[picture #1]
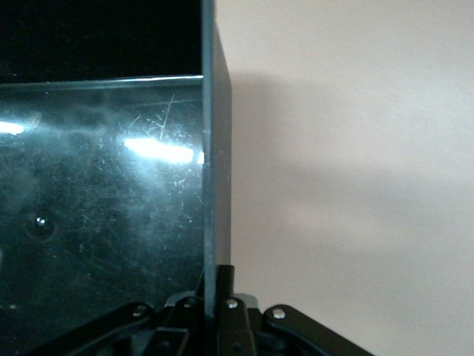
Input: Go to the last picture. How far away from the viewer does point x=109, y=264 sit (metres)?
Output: around 0.221 m
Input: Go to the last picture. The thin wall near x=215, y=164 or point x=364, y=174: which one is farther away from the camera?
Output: point x=364, y=174
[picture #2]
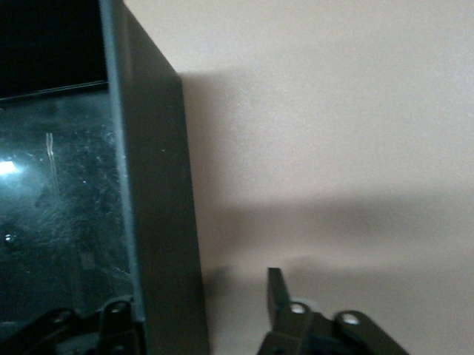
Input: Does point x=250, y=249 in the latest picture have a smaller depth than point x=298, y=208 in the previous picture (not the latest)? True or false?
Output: true
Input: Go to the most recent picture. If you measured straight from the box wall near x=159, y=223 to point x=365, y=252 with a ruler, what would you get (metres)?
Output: around 0.133 m
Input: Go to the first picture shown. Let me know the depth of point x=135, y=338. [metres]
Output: around 0.103 m
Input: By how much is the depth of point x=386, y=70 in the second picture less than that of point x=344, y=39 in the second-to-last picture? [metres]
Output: 0.035 m
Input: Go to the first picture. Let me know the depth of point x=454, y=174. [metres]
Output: around 0.232 m
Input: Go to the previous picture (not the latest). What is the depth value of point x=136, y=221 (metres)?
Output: around 0.218 m
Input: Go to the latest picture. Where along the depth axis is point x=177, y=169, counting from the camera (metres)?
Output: around 0.164 m
